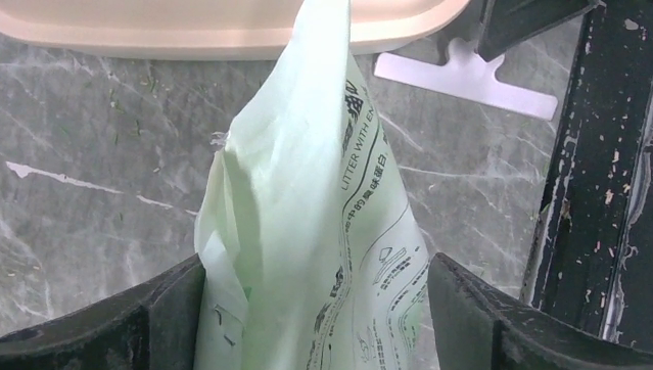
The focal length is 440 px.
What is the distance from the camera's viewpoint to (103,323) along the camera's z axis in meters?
0.08

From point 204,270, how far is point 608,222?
337 mm

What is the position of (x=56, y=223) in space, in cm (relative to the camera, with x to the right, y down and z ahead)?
(-21.8, 3.1, 36.2)

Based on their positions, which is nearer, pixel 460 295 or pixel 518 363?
pixel 518 363

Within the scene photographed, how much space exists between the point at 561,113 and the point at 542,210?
8.1 centimetres

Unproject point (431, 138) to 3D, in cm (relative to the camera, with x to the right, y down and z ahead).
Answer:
(8.6, -3.8, 35.8)

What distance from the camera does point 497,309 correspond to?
91mm

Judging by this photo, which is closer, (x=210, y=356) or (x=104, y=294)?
(x=210, y=356)

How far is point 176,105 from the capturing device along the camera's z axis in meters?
0.37

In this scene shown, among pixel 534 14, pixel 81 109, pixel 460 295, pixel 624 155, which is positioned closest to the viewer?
pixel 460 295

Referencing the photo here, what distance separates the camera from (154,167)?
365 millimetres

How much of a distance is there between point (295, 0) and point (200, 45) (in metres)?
0.07

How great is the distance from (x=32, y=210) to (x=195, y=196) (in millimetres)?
134

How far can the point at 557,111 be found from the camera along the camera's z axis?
35.7 centimetres

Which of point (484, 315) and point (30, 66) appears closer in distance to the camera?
point (484, 315)

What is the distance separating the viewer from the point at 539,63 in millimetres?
363

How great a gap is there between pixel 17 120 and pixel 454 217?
0.37 meters

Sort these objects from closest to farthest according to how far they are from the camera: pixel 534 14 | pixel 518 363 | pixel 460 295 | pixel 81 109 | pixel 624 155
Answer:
pixel 518 363, pixel 460 295, pixel 534 14, pixel 624 155, pixel 81 109

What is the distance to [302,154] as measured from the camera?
12.5 centimetres

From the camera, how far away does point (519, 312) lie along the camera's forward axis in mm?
91

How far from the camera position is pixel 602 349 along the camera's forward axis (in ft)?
0.22

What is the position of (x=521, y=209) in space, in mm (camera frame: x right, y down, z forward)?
(157, 19, 348)

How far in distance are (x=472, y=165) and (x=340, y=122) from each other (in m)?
0.26
